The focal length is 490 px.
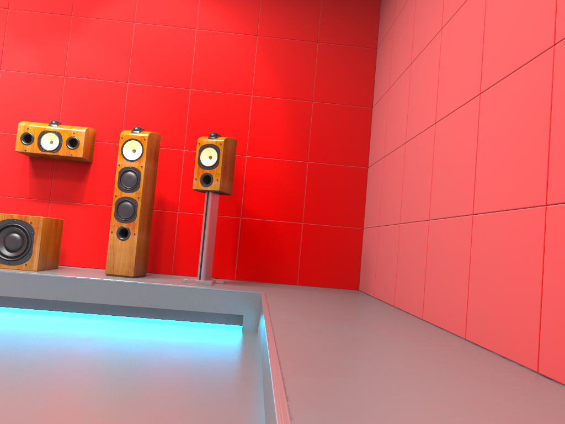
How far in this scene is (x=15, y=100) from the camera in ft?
12.7

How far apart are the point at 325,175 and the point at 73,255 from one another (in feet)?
6.84

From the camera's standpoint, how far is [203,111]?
3.96 metres

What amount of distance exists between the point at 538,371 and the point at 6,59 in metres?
4.19

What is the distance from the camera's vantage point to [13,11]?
3919 mm

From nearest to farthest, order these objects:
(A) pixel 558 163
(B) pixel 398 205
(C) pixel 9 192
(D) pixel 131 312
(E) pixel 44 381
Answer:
(A) pixel 558 163 → (E) pixel 44 381 → (B) pixel 398 205 → (D) pixel 131 312 → (C) pixel 9 192

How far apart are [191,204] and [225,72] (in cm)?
111

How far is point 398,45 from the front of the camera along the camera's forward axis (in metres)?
3.39

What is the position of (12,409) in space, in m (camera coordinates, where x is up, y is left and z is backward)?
(-0.60, 0.82, -1.48)

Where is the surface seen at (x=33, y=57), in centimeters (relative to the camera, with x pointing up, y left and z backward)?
(123, 198, -391)

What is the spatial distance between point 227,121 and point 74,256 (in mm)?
1605

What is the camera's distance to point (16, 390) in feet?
5.41

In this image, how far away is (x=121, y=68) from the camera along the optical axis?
394 cm

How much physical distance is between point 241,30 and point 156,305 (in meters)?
2.33

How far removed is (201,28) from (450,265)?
2891 millimetres

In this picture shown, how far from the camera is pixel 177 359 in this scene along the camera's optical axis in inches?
88.1

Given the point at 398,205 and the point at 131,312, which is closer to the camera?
the point at 398,205

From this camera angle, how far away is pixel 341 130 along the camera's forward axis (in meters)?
4.01

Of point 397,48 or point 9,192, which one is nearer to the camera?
point 397,48

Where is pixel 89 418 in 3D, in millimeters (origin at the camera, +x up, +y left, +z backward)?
(-615, 577, -1460)

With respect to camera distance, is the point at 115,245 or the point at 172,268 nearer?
the point at 115,245

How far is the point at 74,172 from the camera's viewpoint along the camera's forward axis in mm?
3869

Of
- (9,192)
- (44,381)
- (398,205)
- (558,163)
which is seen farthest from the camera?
(9,192)
